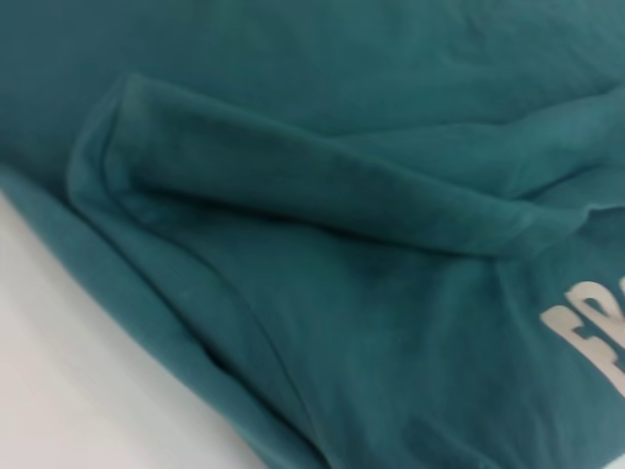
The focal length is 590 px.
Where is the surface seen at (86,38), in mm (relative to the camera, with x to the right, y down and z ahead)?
(-94, -86, 258)

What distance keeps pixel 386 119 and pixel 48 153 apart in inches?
6.36

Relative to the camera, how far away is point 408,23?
34.3 cm

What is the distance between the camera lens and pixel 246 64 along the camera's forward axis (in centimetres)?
28.5

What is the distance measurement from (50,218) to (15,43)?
0.268 ft

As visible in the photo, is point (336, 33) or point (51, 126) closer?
point (51, 126)

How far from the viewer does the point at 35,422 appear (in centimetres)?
18.5

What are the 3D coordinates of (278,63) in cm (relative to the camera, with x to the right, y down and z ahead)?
(-1.3, -8.6, 29.3)

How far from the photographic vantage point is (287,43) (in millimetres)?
302

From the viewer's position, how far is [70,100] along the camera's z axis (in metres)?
0.242

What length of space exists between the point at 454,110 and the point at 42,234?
22.0 centimetres

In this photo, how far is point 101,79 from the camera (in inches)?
9.90

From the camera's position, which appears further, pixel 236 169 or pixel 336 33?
pixel 336 33

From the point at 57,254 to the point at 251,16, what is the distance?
0.159 metres

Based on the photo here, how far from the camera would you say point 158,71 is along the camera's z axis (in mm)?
264

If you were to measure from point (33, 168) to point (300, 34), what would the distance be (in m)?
0.151

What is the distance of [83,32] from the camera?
10.19 inches

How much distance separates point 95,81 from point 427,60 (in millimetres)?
181

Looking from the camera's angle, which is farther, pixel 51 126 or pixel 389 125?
pixel 389 125

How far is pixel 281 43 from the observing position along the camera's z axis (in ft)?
0.985

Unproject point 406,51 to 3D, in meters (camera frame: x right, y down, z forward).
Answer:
(0.056, -0.104, 0.332)
